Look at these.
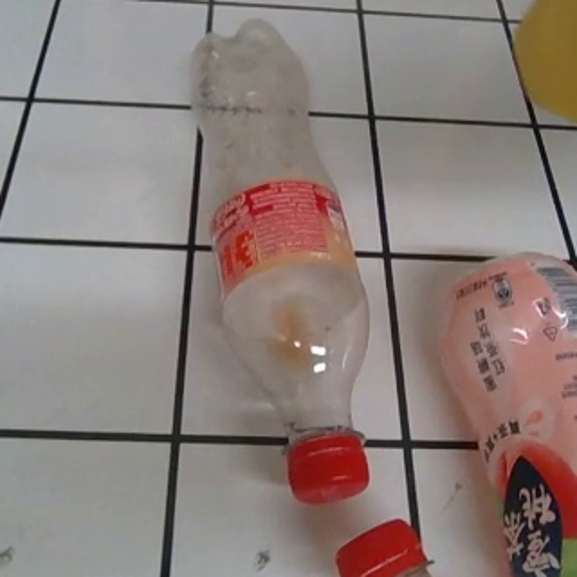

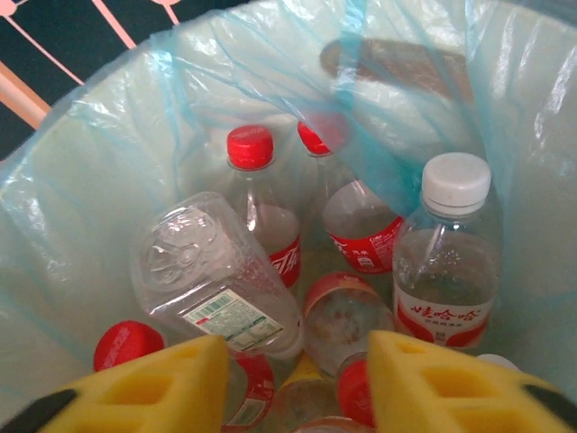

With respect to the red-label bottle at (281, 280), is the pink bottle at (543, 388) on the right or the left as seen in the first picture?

Right

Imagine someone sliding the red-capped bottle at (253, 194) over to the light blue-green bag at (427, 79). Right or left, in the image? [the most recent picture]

Right

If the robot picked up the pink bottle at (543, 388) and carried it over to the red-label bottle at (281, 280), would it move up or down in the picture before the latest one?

Up

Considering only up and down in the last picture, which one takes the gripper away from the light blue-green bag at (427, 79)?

Down

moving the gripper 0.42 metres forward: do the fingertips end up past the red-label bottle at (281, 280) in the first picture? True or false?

True

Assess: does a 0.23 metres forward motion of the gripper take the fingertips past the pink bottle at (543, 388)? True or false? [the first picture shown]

True

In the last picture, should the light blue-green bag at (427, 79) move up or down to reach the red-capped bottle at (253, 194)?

Down

